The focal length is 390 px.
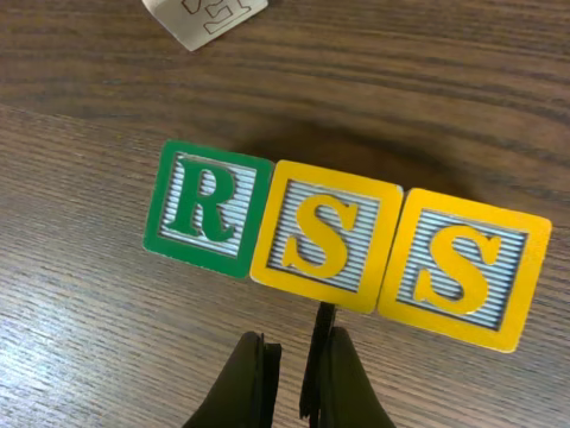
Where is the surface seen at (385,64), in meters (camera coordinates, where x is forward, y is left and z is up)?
(0.119, -0.031, 0.046)

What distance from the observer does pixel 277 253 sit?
9.4cm

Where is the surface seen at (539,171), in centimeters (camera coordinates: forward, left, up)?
(11.1, -7.2, 1.2)

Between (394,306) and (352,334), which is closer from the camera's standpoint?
(394,306)

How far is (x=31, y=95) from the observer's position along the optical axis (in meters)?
0.143

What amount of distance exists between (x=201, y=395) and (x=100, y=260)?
0.059 meters

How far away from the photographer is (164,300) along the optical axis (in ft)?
0.432

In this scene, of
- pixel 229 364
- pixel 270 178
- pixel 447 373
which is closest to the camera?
pixel 229 364

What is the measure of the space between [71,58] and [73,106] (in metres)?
0.018

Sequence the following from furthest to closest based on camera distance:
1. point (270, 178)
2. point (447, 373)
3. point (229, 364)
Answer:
1. point (447, 373)
2. point (270, 178)
3. point (229, 364)

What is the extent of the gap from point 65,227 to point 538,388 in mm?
162

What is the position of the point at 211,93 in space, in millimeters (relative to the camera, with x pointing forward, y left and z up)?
(130, 25, 41)

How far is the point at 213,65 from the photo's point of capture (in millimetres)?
130

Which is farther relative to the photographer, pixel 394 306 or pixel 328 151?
pixel 328 151

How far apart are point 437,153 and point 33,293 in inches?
5.94

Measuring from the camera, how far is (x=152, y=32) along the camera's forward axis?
0.440ft

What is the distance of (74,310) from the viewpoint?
0.138 metres

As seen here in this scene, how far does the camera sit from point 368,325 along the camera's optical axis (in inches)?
4.69

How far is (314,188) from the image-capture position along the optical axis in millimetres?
92

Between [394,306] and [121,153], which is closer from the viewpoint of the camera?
[394,306]

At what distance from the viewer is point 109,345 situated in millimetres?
135

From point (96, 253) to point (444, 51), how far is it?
134mm

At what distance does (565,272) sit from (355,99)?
0.077 metres
